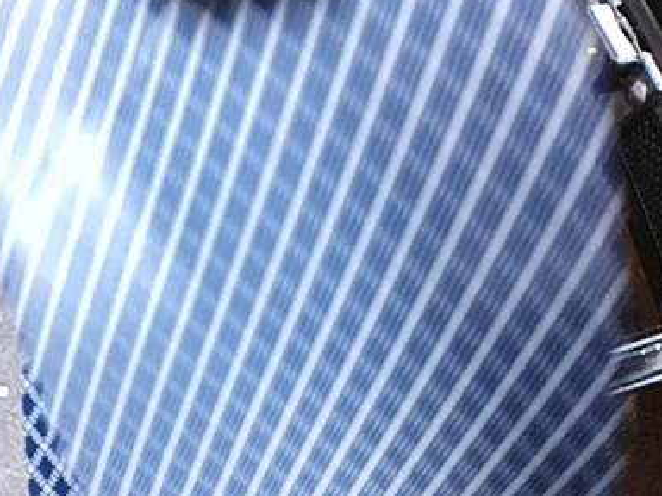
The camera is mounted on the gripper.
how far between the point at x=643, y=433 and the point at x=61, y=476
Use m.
around 0.110 m
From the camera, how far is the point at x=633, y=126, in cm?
around 10.7 cm
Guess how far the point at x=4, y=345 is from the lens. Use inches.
around 3.9 in
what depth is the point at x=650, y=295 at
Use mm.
around 115 mm
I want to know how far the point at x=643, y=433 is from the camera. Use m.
around 0.107 m
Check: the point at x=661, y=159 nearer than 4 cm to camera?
no
